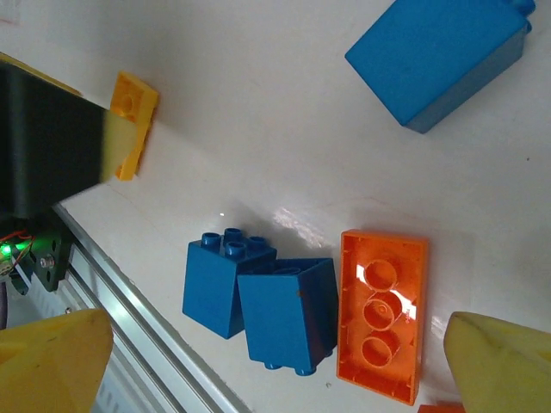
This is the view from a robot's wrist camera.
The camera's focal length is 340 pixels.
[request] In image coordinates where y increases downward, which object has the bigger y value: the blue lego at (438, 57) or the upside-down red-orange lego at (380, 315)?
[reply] the upside-down red-orange lego
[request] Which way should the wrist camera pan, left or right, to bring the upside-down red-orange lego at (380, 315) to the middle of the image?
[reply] right
